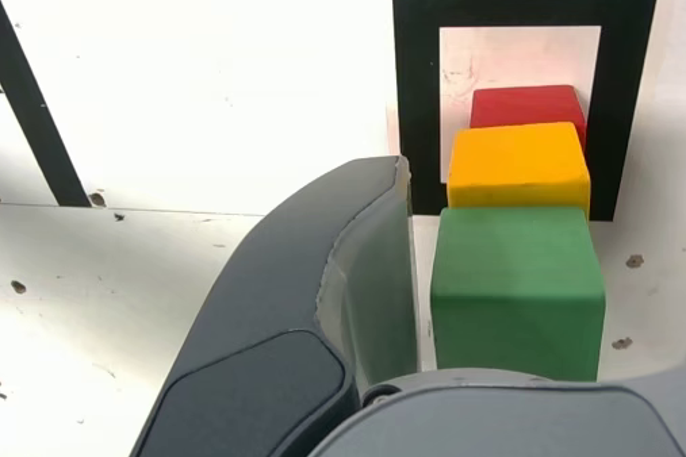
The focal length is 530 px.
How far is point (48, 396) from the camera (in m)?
0.387
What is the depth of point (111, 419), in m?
0.392
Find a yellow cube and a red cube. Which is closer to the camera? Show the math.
Yellow cube: pixel (518, 161), depth ≈ 15.1 cm
Red cube: pixel (525, 104), depth ≈ 20.0 cm
Comparison: 15.1 < 20.0
Closer: yellow cube
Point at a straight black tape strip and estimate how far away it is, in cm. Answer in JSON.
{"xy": [20, 88], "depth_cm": 24.8}
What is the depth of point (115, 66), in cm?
23.5
